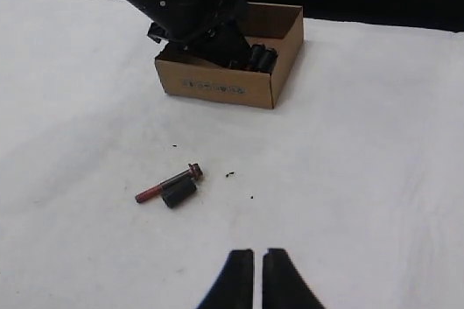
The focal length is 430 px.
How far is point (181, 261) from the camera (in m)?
0.392
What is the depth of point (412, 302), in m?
0.343
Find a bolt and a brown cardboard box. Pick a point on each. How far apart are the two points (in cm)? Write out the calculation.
Bolt: pixel (193, 173), depth ≈ 44.6 cm
Brown cardboard box: pixel (273, 24), depth ≈ 58.5 cm
Offset across the image ≈ 21.9 cm
Depth offset = 58.5 - 44.6 = 13.9 cm
Straight-line distance = sqrt(offset across the image^2 + depth offset^2) = sqrt(21.9^2 + 13.9^2) = 25.9 cm
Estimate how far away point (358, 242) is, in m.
0.383
